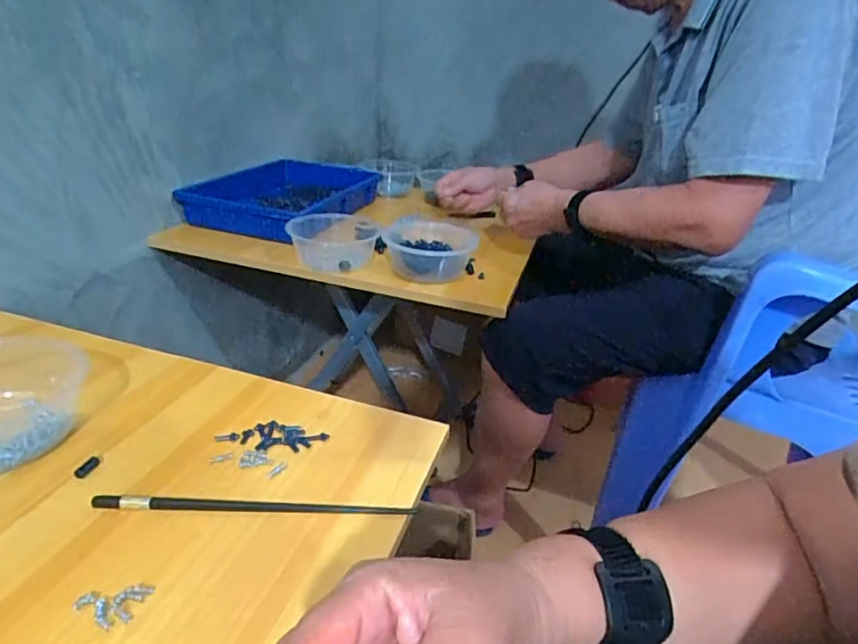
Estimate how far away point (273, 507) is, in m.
0.400
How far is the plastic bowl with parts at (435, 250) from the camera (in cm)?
82.1
